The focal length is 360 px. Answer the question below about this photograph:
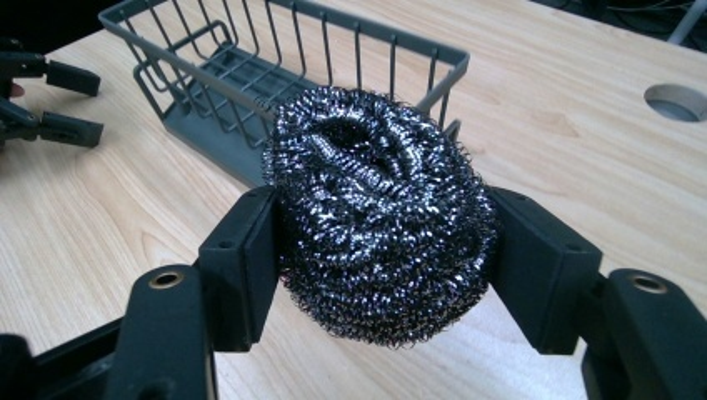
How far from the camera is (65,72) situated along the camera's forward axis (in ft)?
1.101

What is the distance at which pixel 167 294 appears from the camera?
0.202 feet

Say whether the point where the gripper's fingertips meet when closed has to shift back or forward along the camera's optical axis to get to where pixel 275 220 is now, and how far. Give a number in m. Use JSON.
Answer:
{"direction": "back", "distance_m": 0.023}

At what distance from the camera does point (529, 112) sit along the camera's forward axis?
305mm

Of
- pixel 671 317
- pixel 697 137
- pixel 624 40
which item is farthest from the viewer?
pixel 624 40

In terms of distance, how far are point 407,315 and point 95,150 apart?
0.340 meters

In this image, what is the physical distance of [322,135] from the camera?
9.0cm

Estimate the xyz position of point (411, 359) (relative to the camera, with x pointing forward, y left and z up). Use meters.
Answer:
(0.198, -0.032, -0.087)

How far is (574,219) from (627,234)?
3.2cm

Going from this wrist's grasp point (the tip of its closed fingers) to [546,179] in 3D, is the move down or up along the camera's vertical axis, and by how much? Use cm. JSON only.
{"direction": "up", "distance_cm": 2.1}

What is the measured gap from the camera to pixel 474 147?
0.935 feet

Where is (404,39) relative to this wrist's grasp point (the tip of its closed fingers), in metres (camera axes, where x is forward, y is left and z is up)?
(0.090, -0.020, 0.097)

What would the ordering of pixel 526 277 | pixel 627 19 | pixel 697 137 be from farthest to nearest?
pixel 627 19 > pixel 697 137 > pixel 526 277

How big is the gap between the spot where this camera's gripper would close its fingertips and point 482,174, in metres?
0.181

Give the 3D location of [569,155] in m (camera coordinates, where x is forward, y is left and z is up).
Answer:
(0.274, -0.164, 0.033)

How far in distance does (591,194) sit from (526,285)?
218 millimetres

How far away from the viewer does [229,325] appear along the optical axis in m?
0.071

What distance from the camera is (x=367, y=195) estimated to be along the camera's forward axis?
78 millimetres

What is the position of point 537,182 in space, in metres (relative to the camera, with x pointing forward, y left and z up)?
(0.261, -0.134, 0.012)

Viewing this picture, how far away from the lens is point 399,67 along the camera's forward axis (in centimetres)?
35.3

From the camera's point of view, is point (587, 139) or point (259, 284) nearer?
point (259, 284)

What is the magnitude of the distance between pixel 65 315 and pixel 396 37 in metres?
0.264

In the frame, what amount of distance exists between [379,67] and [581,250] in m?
0.320

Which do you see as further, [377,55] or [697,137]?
[377,55]

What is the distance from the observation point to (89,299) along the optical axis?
0.232 metres

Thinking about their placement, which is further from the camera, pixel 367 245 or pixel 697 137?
pixel 697 137

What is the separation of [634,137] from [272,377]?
312 mm
